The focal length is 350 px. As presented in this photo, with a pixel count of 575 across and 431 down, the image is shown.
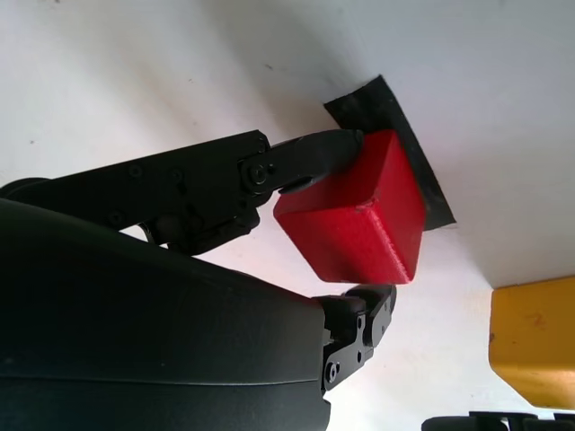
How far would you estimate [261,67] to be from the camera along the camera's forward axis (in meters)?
0.15

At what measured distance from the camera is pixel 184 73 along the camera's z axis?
171mm

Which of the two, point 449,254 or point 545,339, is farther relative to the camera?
point 449,254

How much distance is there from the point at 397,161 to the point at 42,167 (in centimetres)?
29.5

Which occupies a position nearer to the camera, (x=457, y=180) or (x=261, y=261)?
(x=457, y=180)

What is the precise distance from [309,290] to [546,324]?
0.16 metres

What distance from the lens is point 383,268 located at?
13.7cm

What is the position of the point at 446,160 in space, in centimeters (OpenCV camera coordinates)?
(6.6, -2.4, 15.3)

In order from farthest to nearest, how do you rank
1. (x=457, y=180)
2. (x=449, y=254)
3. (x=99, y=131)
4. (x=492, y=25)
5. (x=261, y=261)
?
(x=261, y=261)
(x=99, y=131)
(x=449, y=254)
(x=457, y=180)
(x=492, y=25)

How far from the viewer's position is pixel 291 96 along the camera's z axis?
0.16 meters

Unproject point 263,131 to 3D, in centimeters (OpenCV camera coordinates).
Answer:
(-1.6, -4.3, 18.1)

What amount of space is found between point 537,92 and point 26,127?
0.31 metres

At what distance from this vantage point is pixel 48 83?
21.3cm

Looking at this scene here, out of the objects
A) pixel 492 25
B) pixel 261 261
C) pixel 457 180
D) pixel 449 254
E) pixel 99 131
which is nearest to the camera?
pixel 492 25

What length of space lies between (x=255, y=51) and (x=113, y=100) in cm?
10.4

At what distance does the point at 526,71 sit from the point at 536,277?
0.11 m

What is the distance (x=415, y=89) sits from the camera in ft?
0.45

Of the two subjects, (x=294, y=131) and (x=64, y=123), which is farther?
(x=64, y=123)

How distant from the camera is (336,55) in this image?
138mm

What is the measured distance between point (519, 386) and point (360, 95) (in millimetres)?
161

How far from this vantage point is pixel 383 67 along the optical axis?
135mm

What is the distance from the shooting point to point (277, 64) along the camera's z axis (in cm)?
15.1

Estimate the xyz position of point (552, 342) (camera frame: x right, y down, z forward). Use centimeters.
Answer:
(11.7, 5.7, 15.8)
